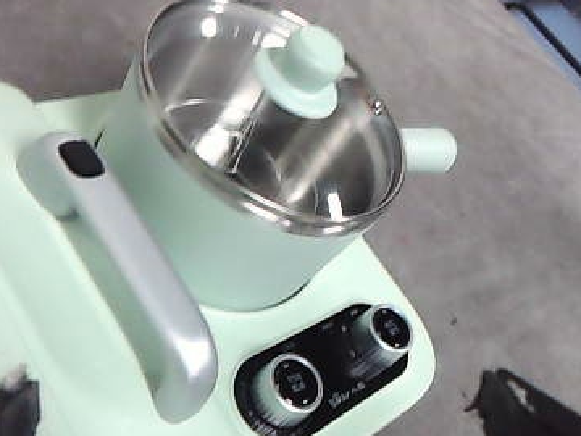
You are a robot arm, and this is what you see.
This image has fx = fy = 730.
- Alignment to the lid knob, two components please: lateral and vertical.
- Right by 0.017 m, up by 0.013 m.
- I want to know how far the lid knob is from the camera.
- 0.358 m.
